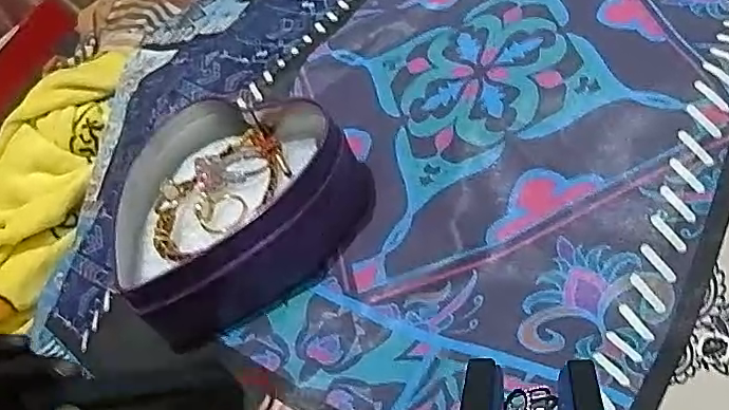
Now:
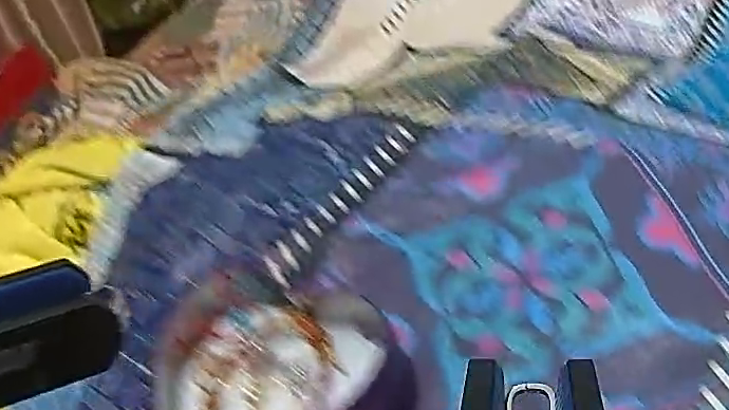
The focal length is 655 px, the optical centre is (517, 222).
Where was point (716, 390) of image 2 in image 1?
[686, 161]
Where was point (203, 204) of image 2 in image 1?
[186, 71]
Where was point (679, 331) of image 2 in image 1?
[642, 101]
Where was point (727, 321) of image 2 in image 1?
[695, 89]
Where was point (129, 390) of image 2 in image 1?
[110, 246]
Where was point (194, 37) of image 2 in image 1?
out of view
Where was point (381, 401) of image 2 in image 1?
[325, 197]
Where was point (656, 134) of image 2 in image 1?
out of view
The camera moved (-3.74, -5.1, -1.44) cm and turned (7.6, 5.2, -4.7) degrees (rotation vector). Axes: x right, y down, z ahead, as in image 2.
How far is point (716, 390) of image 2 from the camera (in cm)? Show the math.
Same point in image 1: (686, 161)
Lens distortion: too large to triangulate
Depth by eye ~ 23.0 cm
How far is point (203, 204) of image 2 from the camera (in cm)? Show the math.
Same point in image 1: (186, 71)
Lens distortion: too large to triangulate
Depth by eye ~ 34.7 cm
